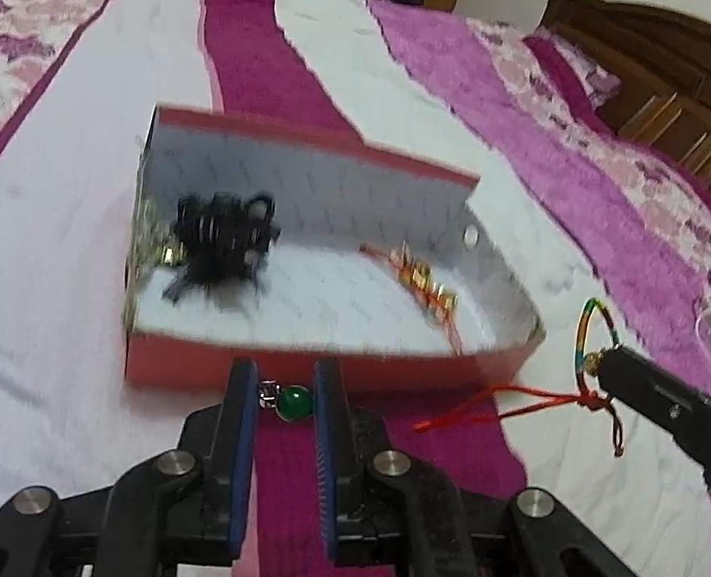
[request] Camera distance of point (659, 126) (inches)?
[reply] about 47.0 inches
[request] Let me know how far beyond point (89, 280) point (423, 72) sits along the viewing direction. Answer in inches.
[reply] about 29.3 inches
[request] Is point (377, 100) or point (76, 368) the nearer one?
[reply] point (76, 368)
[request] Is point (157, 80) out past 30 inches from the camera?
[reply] no
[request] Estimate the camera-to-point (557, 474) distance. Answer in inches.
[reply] about 11.1 inches
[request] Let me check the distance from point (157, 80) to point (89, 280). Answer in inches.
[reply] about 13.2 inches
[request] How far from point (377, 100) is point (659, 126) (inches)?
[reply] about 43.1 inches
